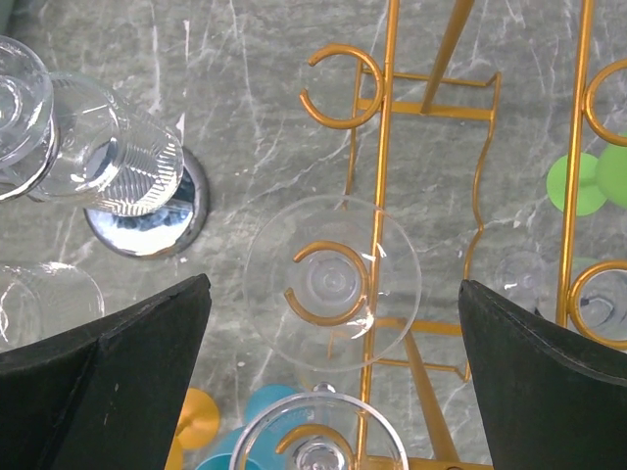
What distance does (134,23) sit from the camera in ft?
1.740

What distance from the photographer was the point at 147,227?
51.1 cm

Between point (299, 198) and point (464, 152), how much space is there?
0.670 feet

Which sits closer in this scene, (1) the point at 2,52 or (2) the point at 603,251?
(1) the point at 2,52

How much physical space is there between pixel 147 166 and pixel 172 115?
30.3cm

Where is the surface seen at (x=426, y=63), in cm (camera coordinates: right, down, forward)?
(13.5, -20.4, 49.3)

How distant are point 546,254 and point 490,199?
0.303 ft

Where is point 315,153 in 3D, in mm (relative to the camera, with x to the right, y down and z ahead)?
(4, -97, 507)

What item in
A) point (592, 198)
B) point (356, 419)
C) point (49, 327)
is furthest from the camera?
point (592, 198)

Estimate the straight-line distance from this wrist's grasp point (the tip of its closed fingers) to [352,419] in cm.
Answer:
6.0

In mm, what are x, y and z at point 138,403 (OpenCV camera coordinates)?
(-41, 40, 104)

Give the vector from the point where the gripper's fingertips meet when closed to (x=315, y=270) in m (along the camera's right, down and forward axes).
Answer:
(-0.005, -0.003, 0.024)

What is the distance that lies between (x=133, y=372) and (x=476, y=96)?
49.2 centimetres

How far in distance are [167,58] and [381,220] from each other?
461 millimetres

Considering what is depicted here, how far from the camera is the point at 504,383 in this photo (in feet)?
0.331

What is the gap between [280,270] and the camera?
17.3 centimetres

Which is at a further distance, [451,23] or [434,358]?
[434,358]

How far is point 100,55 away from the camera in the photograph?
1.756ft

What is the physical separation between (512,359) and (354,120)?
0.365 ft

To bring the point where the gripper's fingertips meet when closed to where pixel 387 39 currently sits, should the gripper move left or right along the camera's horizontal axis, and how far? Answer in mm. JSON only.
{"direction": "right", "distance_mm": 24}

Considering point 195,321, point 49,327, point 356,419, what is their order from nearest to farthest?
point 195,321, point 356,419, point 49,327

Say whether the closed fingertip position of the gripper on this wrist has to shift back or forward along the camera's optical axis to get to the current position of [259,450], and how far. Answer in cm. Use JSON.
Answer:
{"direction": "forward", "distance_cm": 2.2}

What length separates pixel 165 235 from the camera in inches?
20.02

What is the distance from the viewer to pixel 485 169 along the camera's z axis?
486 mm

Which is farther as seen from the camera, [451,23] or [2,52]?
[451,23]

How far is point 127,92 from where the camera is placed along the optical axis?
532 millimetres

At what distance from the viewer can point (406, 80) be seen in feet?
1.627
